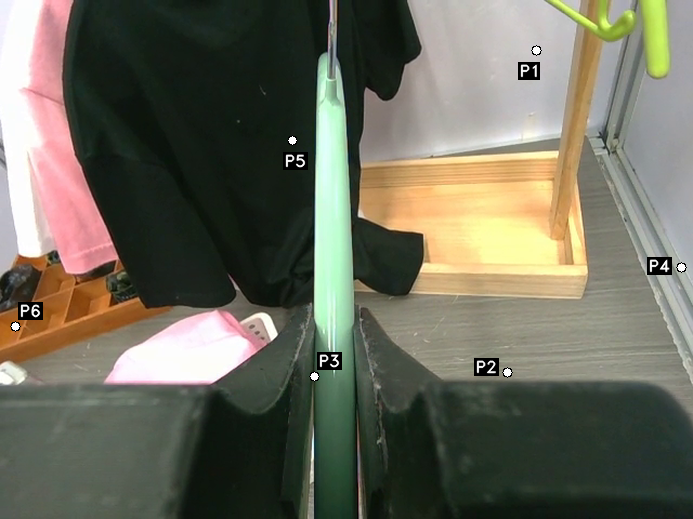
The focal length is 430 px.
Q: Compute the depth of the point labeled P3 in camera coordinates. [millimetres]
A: 114
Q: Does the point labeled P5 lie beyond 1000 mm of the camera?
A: no
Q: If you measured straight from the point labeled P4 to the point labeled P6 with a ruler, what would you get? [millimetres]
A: 1066
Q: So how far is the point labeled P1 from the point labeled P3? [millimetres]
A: 724
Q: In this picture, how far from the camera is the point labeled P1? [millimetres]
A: 657
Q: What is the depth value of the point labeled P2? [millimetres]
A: 511
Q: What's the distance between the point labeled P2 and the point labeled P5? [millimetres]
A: 378
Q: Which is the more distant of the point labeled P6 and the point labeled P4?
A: point labeled P6
